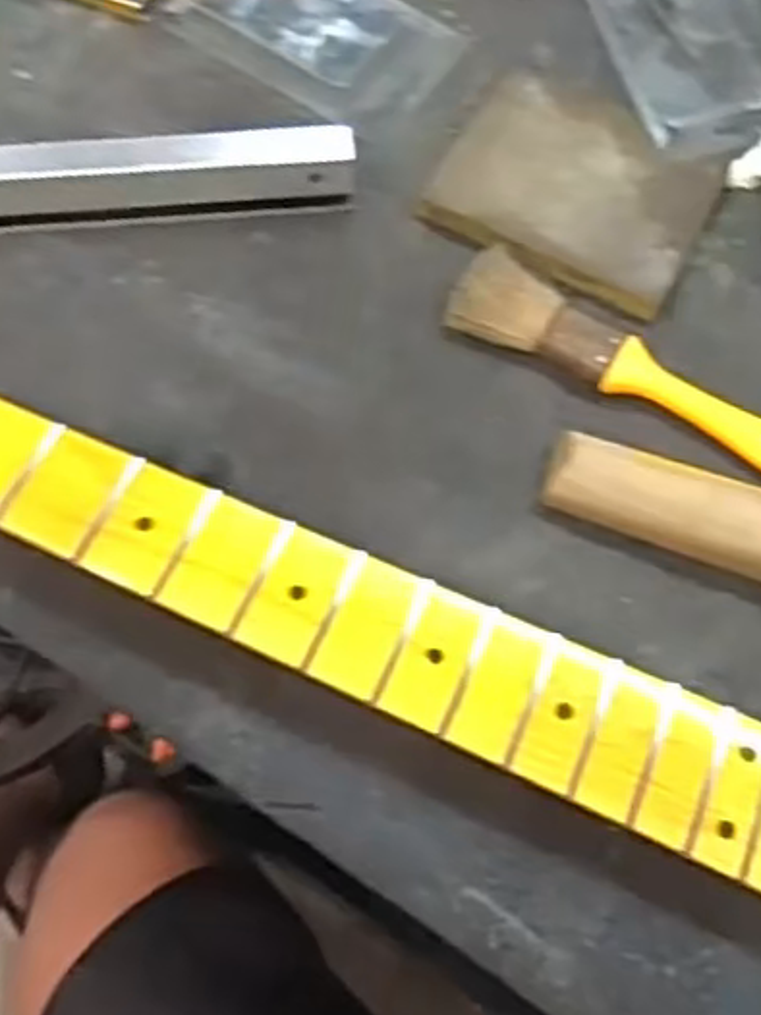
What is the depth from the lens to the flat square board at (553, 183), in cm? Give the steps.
Edge pixels: (457, 136), (696, 245)
Physical size across the view ~ 12.3 cm
Apparent size = sqrt((696 - 457)**2 + (245 - 136)**2) = 263 px
Focal length ~ 1150 px
Depth = focal length * physical size / apparent size = 1150 * 12.3 / 263 = 53.8 cm
